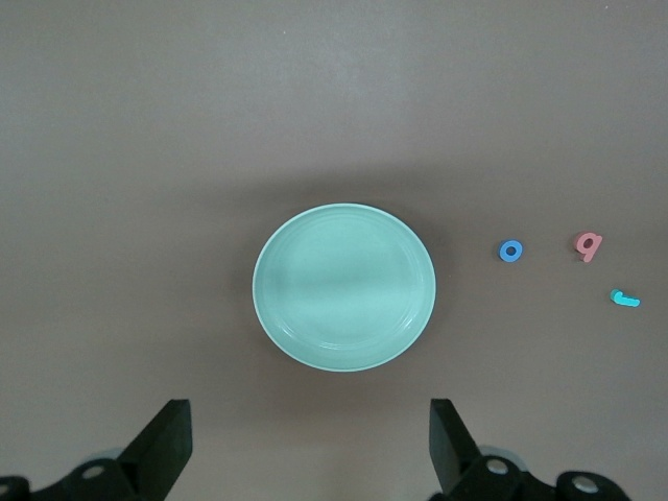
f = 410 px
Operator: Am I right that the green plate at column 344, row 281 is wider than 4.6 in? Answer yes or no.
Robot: Yes.
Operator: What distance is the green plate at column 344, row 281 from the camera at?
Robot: 18 in.
